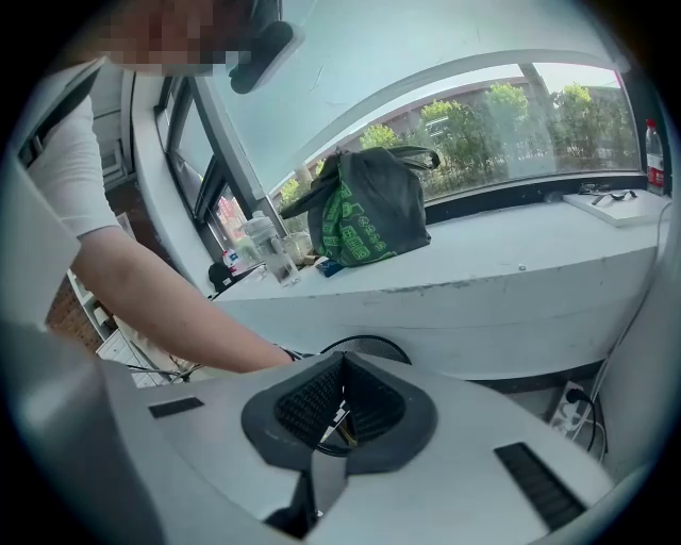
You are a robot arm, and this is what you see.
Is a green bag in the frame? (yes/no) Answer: yes
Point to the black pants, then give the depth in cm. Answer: no black pants in view
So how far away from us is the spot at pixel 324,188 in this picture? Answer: approx. 35 centimeters
